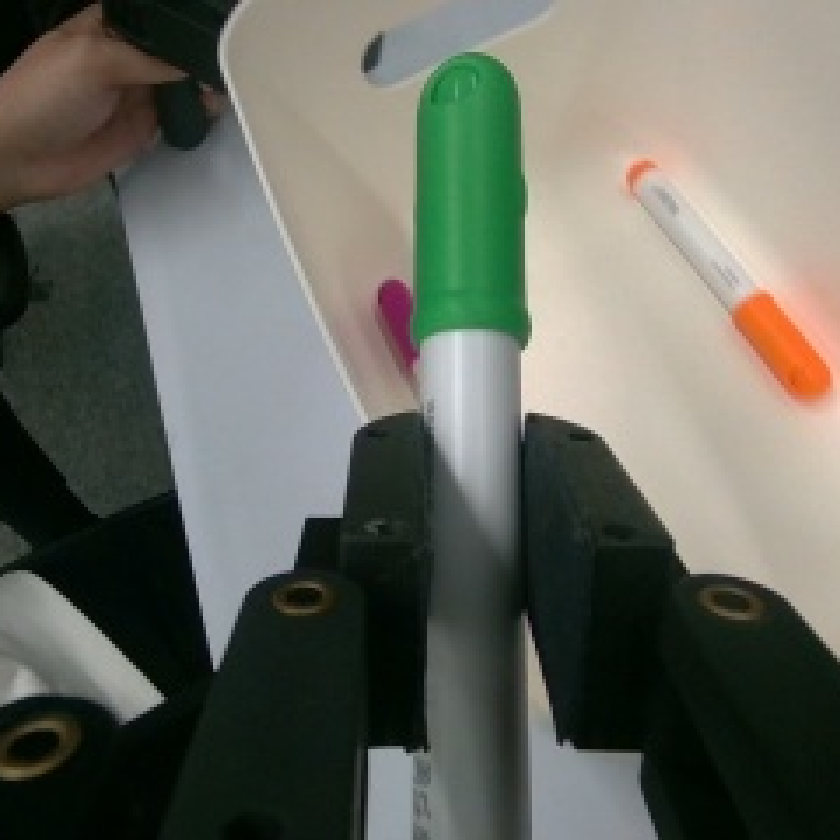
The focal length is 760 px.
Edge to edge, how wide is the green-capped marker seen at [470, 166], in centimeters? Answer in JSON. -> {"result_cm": 1.7}
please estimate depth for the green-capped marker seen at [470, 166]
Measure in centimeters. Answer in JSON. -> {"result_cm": 12.2}
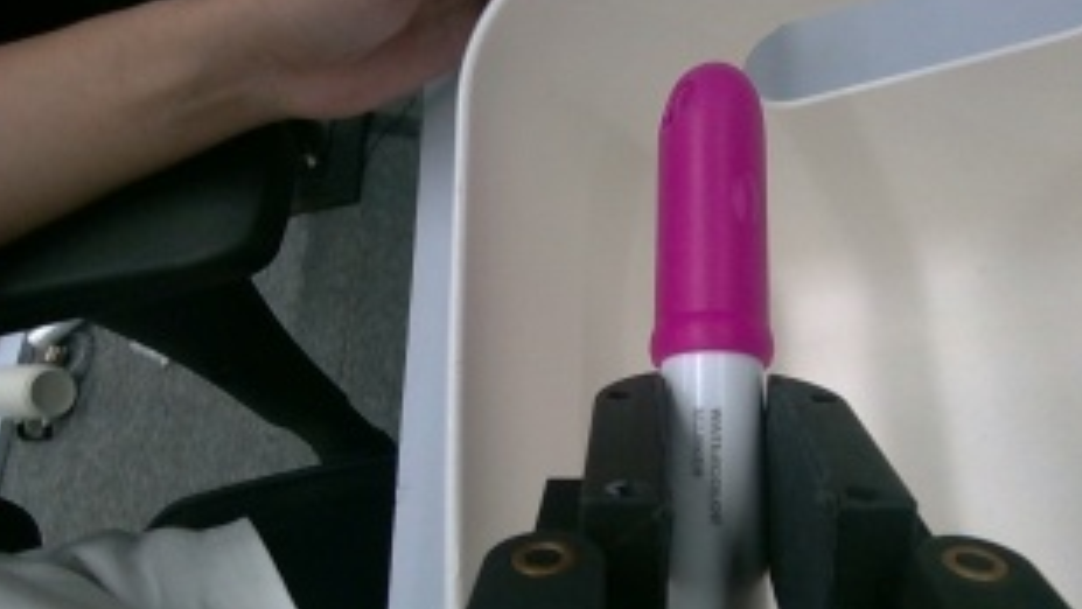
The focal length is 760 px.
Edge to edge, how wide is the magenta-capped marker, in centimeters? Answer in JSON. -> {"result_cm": 1.7}
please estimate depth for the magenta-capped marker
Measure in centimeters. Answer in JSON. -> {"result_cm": 10.7}
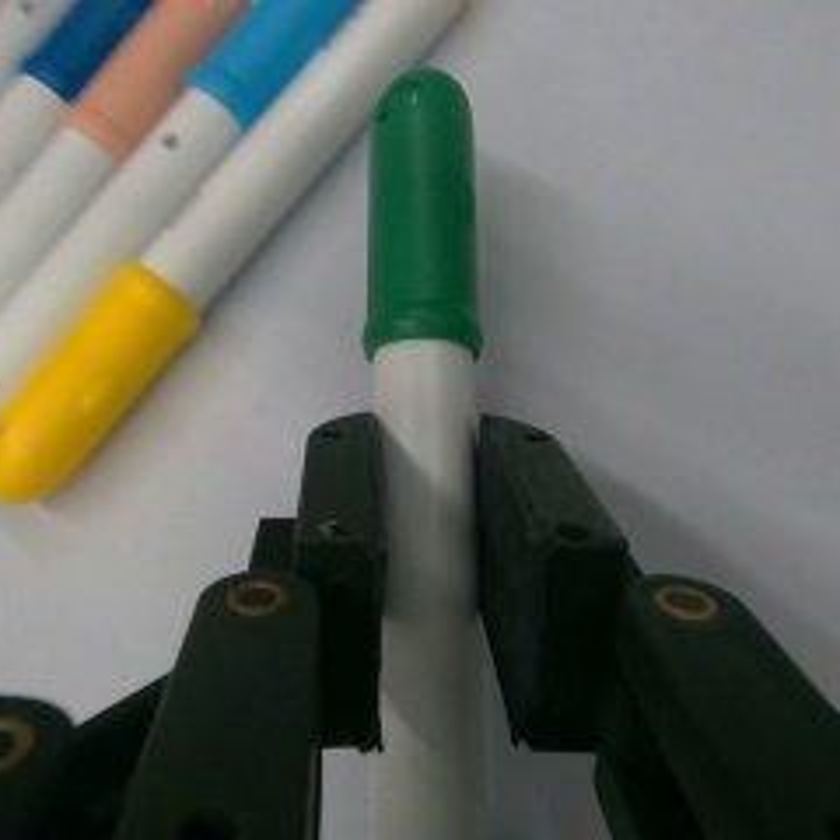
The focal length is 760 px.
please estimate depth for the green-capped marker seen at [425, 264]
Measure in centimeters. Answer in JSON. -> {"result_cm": 10.0}
